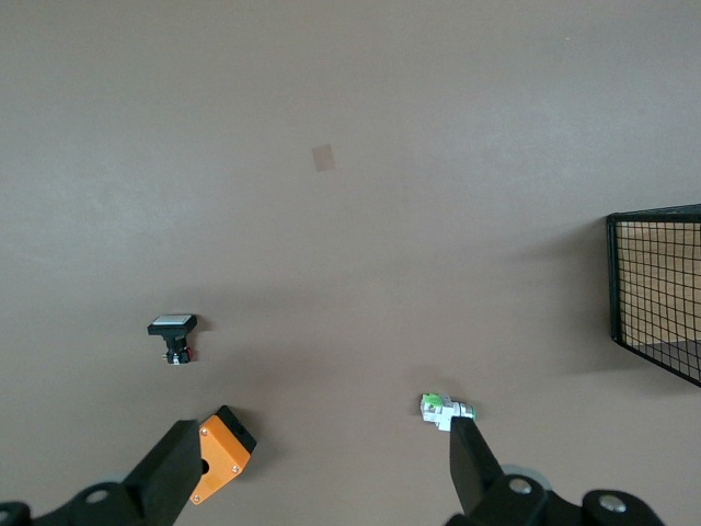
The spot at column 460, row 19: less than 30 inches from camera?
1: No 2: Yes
2
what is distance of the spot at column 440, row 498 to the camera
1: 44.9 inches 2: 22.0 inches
2
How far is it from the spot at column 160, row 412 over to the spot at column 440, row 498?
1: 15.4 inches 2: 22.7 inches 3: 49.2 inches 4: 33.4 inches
1
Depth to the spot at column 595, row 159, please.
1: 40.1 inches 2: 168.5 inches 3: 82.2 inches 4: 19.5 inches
4
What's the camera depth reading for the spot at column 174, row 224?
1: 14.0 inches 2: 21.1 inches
2
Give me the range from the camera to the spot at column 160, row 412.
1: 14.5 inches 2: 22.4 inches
2
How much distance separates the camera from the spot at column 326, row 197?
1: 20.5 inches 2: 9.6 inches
1
